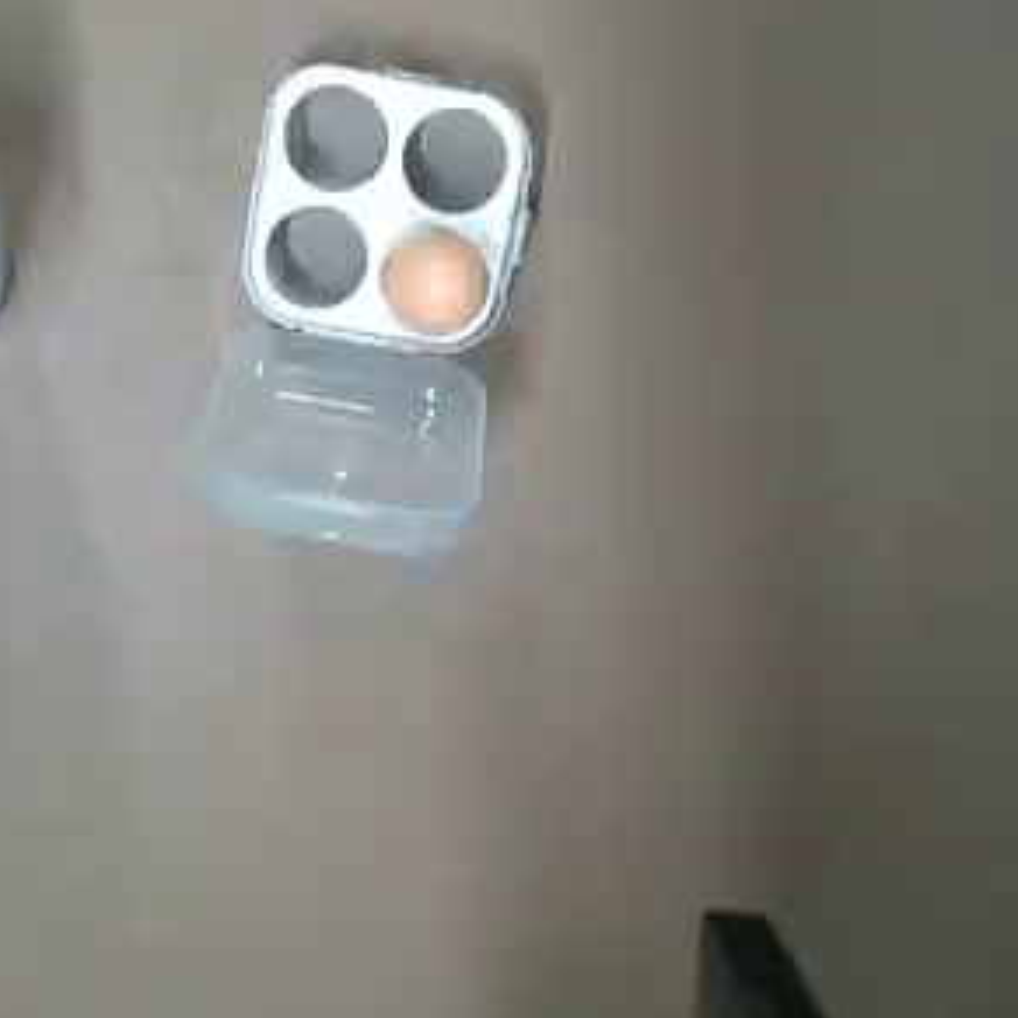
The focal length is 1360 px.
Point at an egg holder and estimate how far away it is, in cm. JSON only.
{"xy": [400, 155], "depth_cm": 52.9}
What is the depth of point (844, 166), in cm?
55.1
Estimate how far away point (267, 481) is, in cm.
47.0
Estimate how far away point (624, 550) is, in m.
0.60
